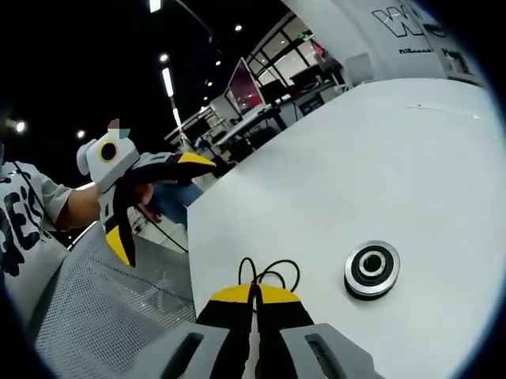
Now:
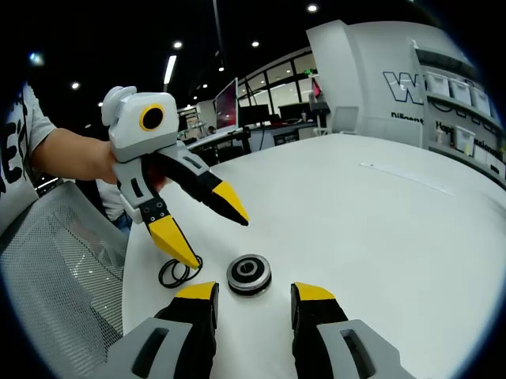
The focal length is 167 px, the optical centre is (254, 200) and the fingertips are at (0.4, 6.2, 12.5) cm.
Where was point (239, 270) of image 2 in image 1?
[363, 268]
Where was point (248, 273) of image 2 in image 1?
[376, 272]
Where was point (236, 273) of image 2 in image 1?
[359, 272]
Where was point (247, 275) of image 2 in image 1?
[374, 275]
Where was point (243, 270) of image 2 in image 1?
[366, 267]
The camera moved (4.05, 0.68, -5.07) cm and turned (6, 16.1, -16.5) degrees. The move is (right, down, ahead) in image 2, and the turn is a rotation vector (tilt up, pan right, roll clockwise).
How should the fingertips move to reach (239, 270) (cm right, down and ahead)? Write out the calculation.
In image 1: (363, 268)
Lens distortion: too large to triangulate
Estimated depth ≈ 14.3 cm
Right of the camera ≈ -1.3 cm
Down from the camera ≈ 6.3 cm
Offset = (right, down, depth) - fingertips = (-1.3, 6.3, 14.3) - (0.4, 6.2, 12.5) = (-1.7, 0.1, 1.8) cm
If I closed now, would that point be between the fingertips? no
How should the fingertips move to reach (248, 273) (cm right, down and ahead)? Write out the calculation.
In image 1: (376, 272)
Lens distortion: too large to triangulate
Estimated depth ≈ 13.8 cm
Right of the camera ≈ -0.5 cm
Down from the camera ≈ 6.4 cm
Offset = (right, down, depth) - fingertips = (-0.5, 6.4, 13.8) - (0.4, 6.2, 12.5) = (-0.9, 0.2, 1.3) cm
If I closed now, would that point be between the fingertips? maybe
